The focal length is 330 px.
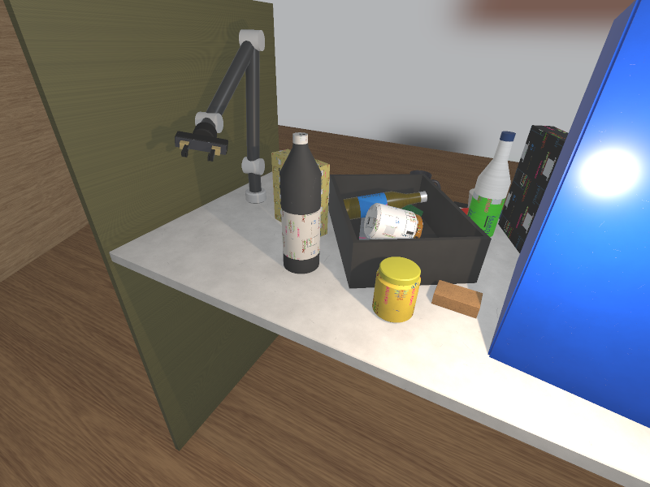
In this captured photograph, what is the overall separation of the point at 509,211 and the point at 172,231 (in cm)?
96.2

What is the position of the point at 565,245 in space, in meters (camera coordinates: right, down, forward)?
(0.325, 0.003, 0.451)

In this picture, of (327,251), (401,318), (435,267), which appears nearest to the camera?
(401,318)

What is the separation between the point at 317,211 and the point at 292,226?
0.205 ft

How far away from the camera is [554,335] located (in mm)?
512

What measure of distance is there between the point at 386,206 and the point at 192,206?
0.621 m

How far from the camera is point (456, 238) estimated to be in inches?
27.98

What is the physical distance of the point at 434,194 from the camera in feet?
3.154

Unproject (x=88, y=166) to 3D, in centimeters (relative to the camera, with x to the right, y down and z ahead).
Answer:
(-52.7, -17.1, 74.3)

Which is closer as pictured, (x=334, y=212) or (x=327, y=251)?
(x=327, y=251)

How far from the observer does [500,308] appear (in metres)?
0.703

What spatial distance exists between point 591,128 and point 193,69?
0.922m

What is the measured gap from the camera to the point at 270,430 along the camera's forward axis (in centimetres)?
140.0

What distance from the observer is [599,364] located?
1.616ft

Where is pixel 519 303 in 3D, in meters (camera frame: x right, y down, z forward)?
(0.304, 0.094, 0.521)

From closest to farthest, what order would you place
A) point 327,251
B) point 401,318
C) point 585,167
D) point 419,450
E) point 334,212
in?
1. point 585,167
2. point 401,318
3. point 327,251
4. point 334,212
5. point 419,450

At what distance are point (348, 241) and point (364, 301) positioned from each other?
13.6 centimetres

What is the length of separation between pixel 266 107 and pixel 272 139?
4.94 inches

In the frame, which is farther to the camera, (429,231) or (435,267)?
(429,231)

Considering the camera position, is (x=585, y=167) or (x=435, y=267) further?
(x=435, y=267)

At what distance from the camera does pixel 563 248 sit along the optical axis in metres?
0.454

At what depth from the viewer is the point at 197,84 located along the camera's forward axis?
3.090ft

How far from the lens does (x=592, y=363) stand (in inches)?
19.56
